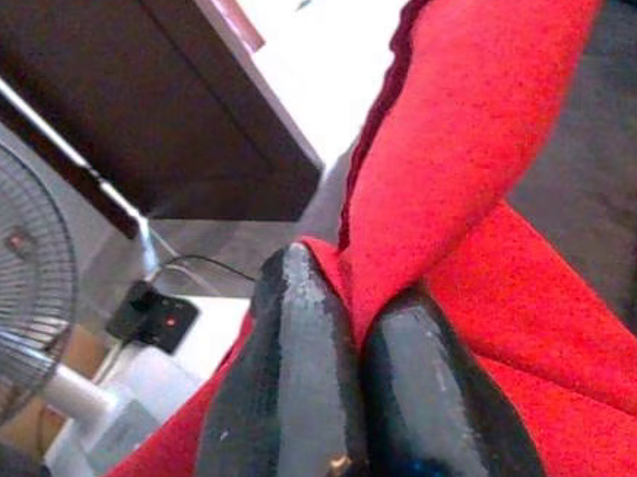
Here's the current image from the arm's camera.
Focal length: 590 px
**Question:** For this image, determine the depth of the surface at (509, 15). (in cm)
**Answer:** The camera is 8.2 centimetres from the surface at (509, 15).

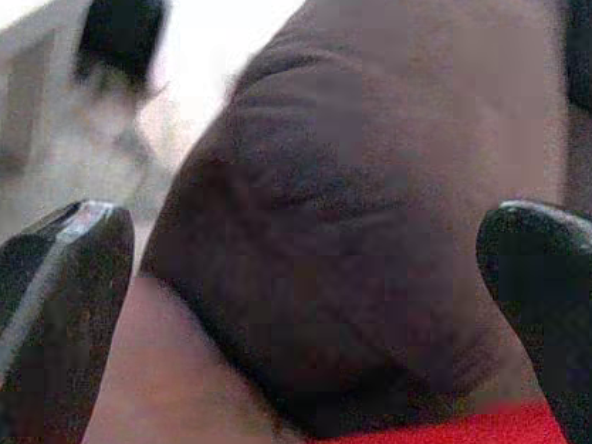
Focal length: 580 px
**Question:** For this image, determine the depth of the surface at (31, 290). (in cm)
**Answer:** The camera is 6.6 centimetres from the surface at (31, 290).

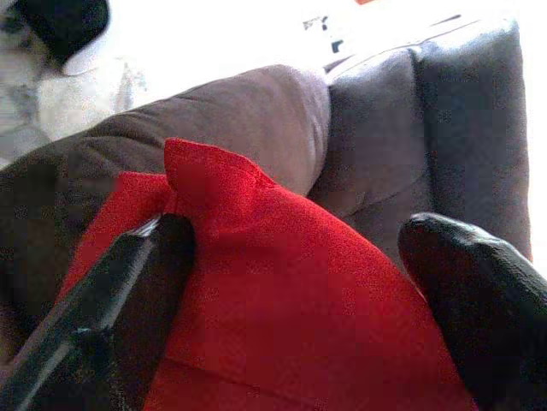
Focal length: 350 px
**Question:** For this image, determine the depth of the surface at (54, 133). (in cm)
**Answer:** The camera is 73.7 centimetres from the surface at (54, 133).

